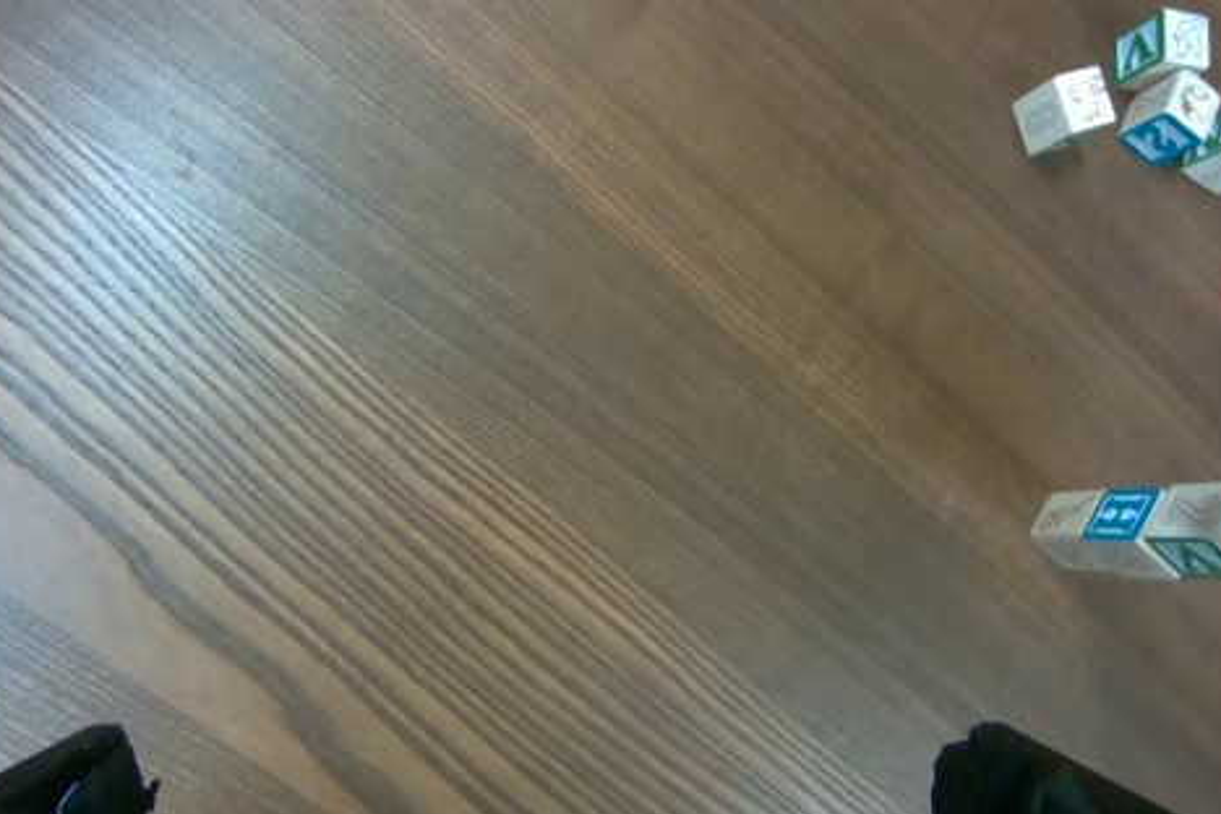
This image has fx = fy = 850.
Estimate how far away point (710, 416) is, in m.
0.388
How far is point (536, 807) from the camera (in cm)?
35.1
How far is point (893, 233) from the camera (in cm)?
42.4
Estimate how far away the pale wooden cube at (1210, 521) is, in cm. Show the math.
True span ≈ 4.0 cm
Opposite edges: (1210, 483), (1210, 577)
Span in pixels = 577 - 483 = 94 px
Depth = focal length * true span / span in pixels = 850 * 4.0 / 94 = 36.2 cm
